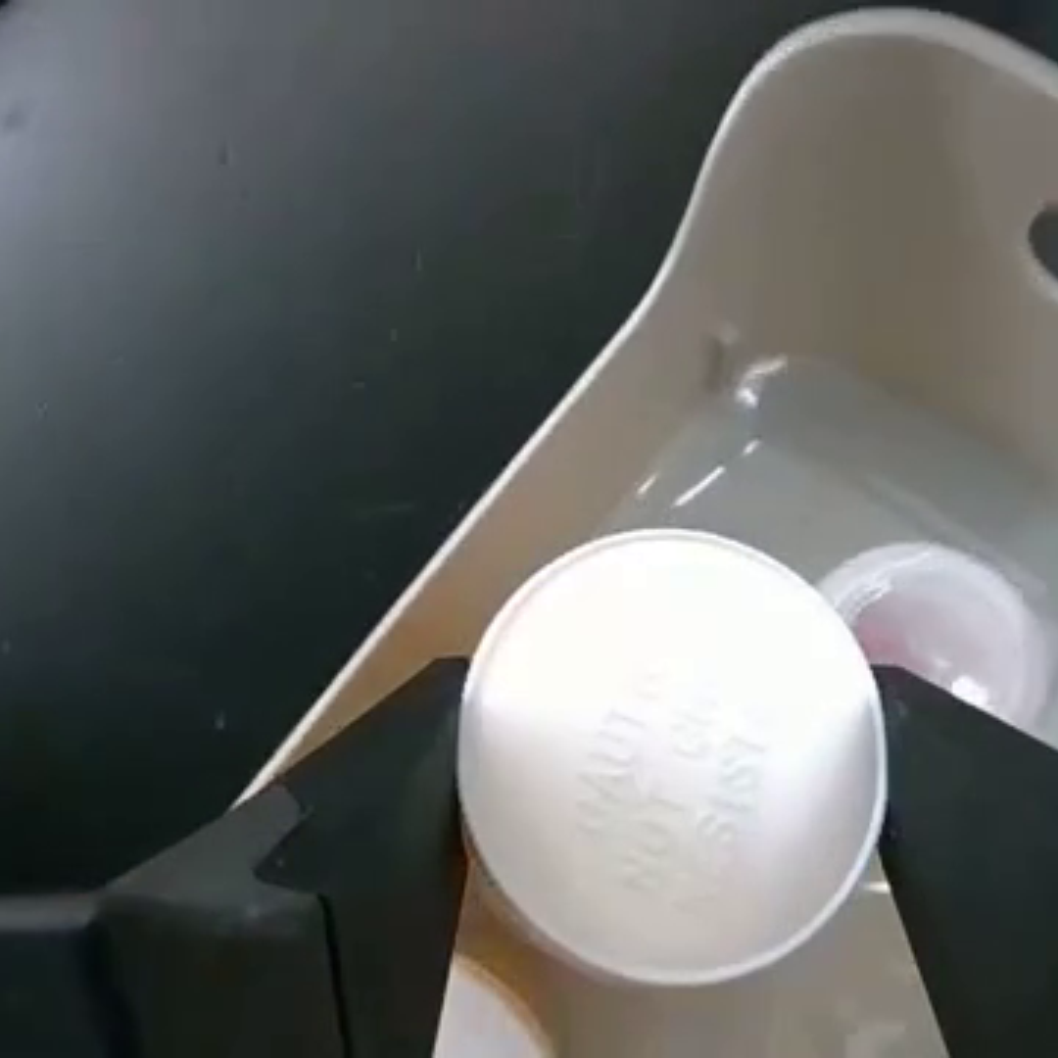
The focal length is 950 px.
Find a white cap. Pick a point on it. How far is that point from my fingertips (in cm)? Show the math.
Where the fingertips would meet: pixel (672, 704), depth ≈ 11.0 cm
White cap: pixel (671, 724), depth ≈ 9.3 cm
Ahead = object depth − fingertip depth = 9.3 − 11.0 = -1.7 cm
Right of the fingertips ≈ -0.2 cm
Down from the fingertips ≈ -0.1 cm
Total distance = √(ahead² + right² + down²) = √((-1.7)² + (-0.2)² + (-0.1)²) = 1.7 cm
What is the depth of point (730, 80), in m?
0.213
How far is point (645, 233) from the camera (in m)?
0.204
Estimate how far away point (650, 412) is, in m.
0.171
